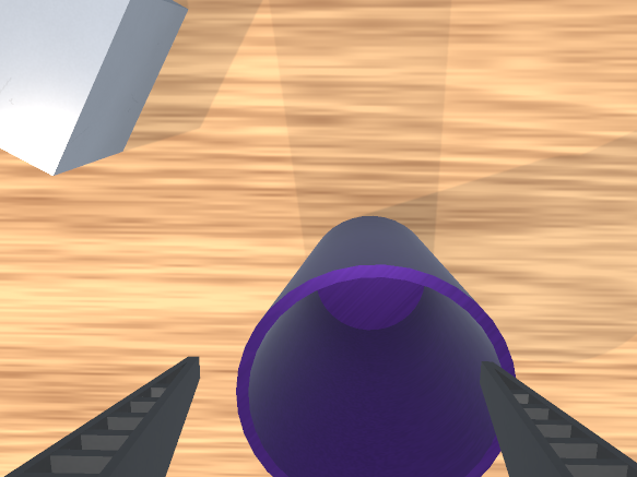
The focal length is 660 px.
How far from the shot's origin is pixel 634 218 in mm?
237

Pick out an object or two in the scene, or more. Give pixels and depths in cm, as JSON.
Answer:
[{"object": "cube", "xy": [51, 51], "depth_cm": 18.0}, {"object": "cup", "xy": [372, 377], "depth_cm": 22.0}]

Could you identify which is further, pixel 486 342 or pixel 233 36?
pixel 233 36

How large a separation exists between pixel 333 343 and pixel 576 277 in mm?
95

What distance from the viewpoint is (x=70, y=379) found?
0.268 meters

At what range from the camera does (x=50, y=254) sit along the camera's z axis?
25.5cm

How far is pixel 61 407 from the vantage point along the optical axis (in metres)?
0.272

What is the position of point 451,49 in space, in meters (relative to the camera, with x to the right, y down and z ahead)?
(0.046, -0.066, 0.227)

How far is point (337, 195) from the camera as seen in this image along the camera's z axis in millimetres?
242

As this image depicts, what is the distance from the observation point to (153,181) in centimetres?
24.5

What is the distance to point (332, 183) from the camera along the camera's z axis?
241 mm

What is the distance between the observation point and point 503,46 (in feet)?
0.739

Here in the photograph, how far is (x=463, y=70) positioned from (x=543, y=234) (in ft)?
0.220

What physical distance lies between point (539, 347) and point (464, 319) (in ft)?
0.275

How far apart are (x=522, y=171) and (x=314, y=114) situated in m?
0.078

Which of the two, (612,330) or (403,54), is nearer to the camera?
(403,54)

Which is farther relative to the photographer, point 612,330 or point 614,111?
point 612,330

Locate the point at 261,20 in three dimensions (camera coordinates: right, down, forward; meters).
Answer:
(-0.020, -0.076, 0.228)
